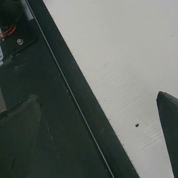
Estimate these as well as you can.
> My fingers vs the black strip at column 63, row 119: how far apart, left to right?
left by 0.064 m
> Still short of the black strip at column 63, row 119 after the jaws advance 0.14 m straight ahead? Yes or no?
no
